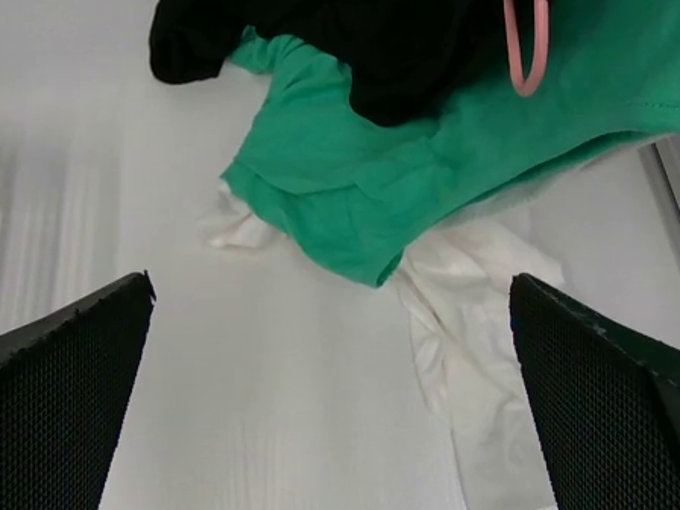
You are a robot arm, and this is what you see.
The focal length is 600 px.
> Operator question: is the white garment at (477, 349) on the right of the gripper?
Yep.
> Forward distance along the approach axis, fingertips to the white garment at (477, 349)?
0.105 meters.
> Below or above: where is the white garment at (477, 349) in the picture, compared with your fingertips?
Below.
